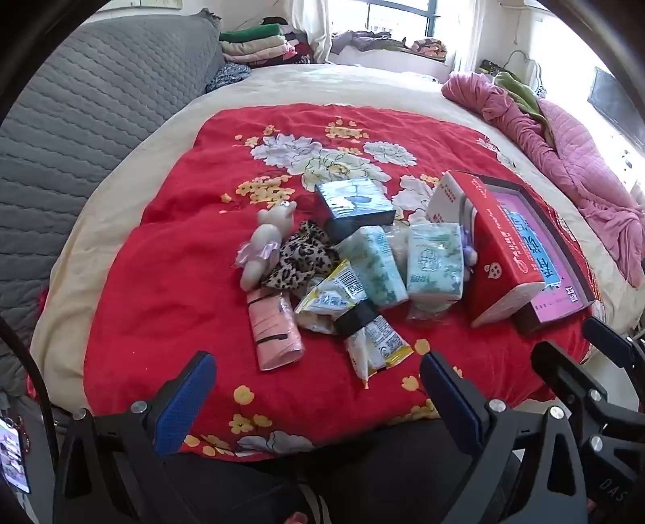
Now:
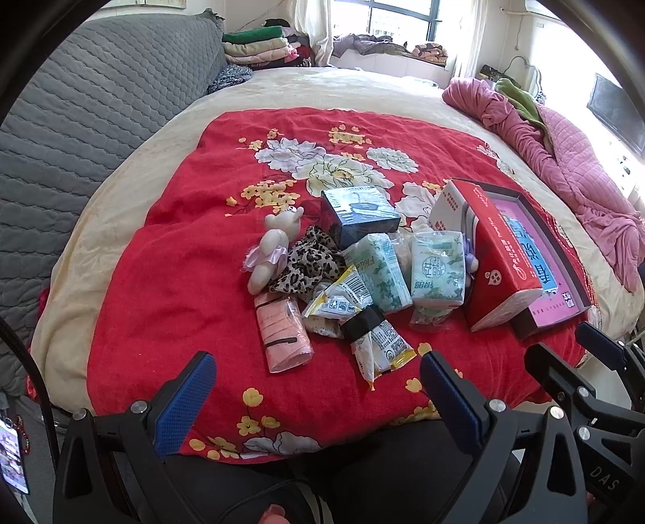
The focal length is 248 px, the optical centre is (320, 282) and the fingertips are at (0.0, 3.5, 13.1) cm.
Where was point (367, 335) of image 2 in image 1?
[360, 332]
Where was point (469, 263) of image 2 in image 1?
[467, 256]
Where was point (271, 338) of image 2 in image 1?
[263, 335]
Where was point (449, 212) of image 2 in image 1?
[446, 204]
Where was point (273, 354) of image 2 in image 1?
[264, 351]
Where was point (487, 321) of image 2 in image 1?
[488, 316]
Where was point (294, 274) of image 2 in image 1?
[286, 269]
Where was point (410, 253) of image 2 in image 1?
[406, 247]
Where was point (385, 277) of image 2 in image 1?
[379, 271]
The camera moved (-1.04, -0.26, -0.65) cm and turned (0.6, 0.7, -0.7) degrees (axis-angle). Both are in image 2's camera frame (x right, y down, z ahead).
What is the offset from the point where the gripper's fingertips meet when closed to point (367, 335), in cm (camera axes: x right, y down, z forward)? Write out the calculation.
Same point in image 1: (360, 332)
Lens distortion: small
Corrected for the turn = (360, 332) rotated by (-0.6, -0.7, 0.7) degrees = (356, 335)
Parallax in x = 356 - 367 = -11 px
Pixels from centre = 356 - 320 = 36 px
Depth = (focal length * move right - pixels from centre * move ahead) / parallax = (248 * (-1.04) - 36 * (-0.65)) / (-11) = (-257.92 - (-23.4)) / (-11) = -234.52 / (-11) = 21.3 cm
Right of the camera ~ 4.2 cm
Down from the camera ~ 4.8 cm
Offset = (right, down, depth) - fingertips = (4.2, 4.8, 21.3) - (0.0, 3.5, 13.1) = (4.2, 1.3, 8.2) cm
If I closed now, would that point be between the fingertips? no
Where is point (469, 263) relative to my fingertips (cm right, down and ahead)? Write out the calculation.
Same point in image 1: (467, 256)
Lens distortion: too large to triangulate
Estimated depth ~ 23.6 cm
Right of the camera ~ 16.3 cm
Down from the camera ~ -2.1 cm
Offset = (right, down, depth) - fingertips = (16.3, -2.1, 23.6) - (0.0, 3.5, 13.1) = (16.3, -5.6, 10.5) cm
If I closed now, would that point be between the fingertips? no
